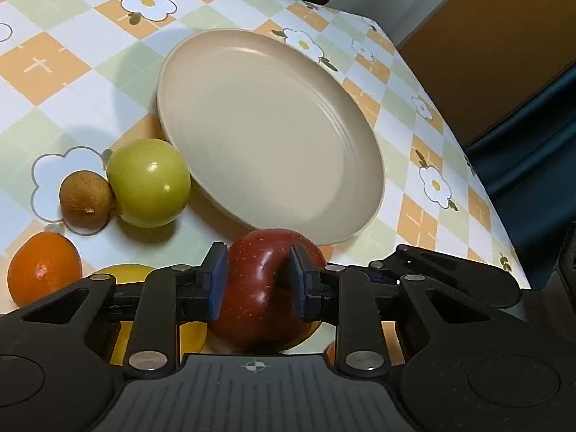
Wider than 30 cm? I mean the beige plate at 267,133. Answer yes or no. No.
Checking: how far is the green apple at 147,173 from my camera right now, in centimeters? 17.4 cm.
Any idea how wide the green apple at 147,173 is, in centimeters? 4.0 cm.
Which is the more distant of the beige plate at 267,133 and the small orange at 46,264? The beige plate.
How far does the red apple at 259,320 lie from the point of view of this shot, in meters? 0.146 m.
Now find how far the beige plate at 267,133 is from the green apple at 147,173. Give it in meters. 0.130 m.
